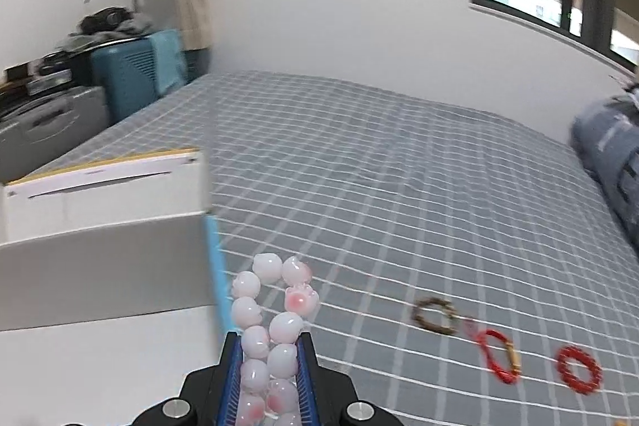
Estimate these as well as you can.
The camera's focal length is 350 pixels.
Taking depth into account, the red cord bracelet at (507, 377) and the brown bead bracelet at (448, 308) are 115 mm apart.
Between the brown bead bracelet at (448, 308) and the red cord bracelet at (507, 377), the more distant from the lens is the brown bead bracelet.
